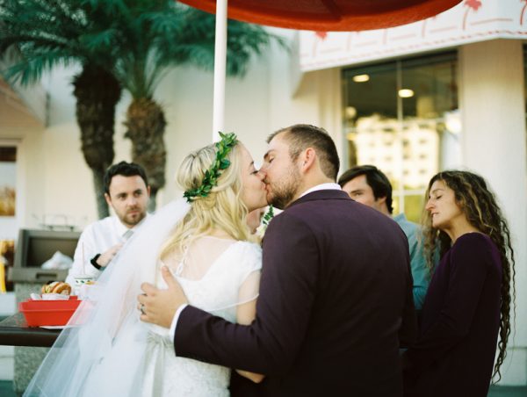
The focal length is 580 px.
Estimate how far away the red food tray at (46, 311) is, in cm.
276.8
